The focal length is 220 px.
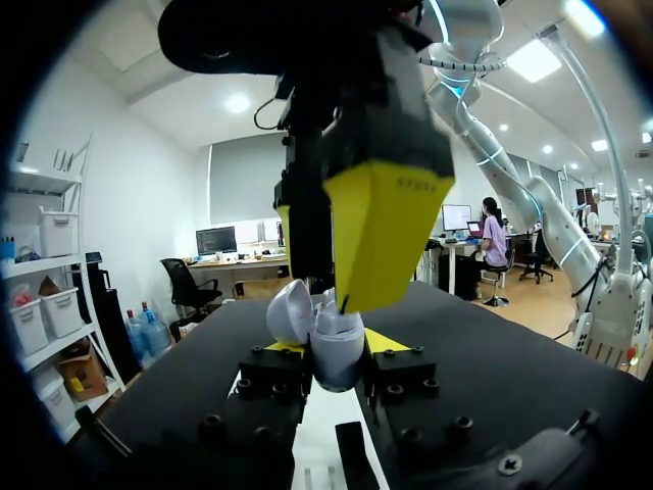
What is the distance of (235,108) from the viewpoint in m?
1.874

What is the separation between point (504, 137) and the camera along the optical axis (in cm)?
251.5

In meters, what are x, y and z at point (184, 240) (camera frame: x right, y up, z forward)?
(-2.058, 0.118, 2.375)

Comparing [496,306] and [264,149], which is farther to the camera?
[264,149]

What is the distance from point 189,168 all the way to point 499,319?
3536 millimetres

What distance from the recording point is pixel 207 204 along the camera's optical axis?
8.729 feet

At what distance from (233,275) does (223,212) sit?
89.6cm

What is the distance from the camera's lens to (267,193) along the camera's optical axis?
275.5 centimetres

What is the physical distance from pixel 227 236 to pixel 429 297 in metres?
2.529

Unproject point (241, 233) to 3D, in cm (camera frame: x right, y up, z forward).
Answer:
(-130.5, 21.7, 274.0)

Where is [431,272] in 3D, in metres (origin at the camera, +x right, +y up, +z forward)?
(1.290, -0.313, 2.732)

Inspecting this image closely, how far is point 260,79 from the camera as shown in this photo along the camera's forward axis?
1.481m

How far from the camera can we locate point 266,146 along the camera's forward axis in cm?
270.8

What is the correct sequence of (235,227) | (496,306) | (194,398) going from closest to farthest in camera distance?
(194,398) → (496,306) → (235,227)

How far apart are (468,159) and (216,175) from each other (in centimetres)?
400.2

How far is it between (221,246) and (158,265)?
877mm

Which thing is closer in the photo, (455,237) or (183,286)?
(183,286)

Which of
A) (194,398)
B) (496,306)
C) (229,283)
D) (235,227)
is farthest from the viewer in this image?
(235,227)

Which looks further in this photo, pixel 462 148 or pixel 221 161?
pixel 462 148

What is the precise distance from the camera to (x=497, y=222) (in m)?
1.775

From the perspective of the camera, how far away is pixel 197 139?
7.478 feet

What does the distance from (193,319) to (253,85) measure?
240.9 centimetres

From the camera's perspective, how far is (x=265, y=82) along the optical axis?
154.8 cm
